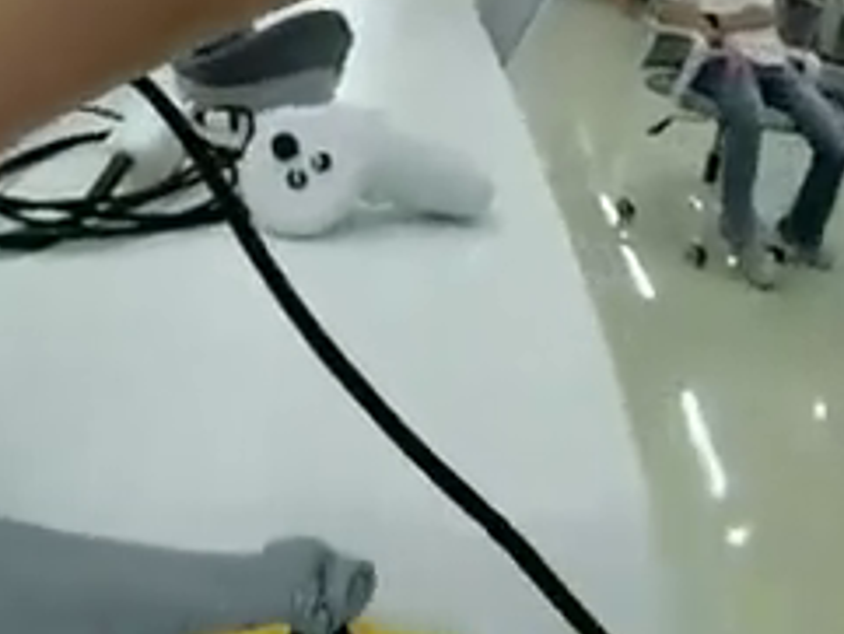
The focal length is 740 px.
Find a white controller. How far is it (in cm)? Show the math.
Pixel: (323, 166)
Edge pixels: (358, 108), (369, 209)
Span in pixels = √((369 − 358)² + (209 − 108)²) = 102 px
Actual span ≈ 5.6 cm
Depth = focal length × actual span ÷ span in pixels = 740 × 5.6 ÷ 102 = 40.6 cm
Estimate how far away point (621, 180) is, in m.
2.970
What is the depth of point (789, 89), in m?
1.937
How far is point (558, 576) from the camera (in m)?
0.203
